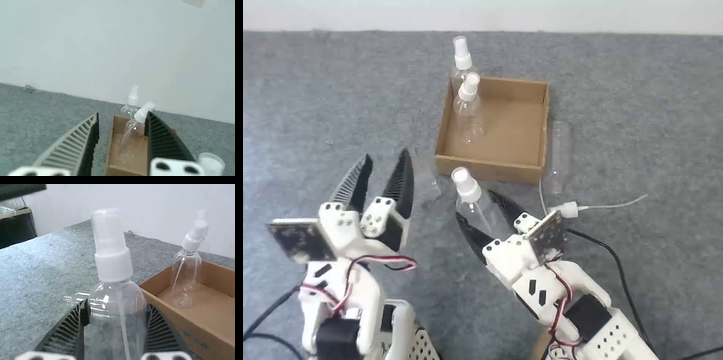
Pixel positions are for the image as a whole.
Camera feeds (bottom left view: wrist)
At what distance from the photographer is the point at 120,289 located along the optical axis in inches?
4.35

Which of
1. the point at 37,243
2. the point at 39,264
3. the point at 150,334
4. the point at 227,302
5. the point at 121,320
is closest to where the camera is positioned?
the point at 150,334

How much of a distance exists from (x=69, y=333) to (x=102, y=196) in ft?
2.115

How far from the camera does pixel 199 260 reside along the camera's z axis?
24.9 centimetres

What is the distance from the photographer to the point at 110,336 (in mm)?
122

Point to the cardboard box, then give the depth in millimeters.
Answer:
[217, 312], 277 millimeters

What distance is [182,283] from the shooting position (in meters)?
0.304

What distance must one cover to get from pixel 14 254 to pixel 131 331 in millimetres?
538

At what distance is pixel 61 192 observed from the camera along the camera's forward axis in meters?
0.816

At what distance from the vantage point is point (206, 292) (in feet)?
1.049

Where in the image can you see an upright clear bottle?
(114, 305)

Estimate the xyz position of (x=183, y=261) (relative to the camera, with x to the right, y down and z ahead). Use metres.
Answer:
(0.095, -0.016, 0.255)

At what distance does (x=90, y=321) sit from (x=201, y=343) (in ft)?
0.489

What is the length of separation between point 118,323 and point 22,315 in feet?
0.846

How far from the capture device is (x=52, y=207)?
0.930 metres

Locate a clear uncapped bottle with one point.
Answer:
(75, 300)

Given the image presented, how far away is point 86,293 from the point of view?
13.33 inches

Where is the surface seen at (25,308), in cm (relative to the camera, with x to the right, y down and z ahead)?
(-18.2, 6.8, 31.6)

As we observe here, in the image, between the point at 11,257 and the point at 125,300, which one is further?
the point at 11,257

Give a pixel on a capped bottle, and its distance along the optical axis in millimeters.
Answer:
(185, 275), 276 millimeters

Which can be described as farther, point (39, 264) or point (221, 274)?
point (39, 264)
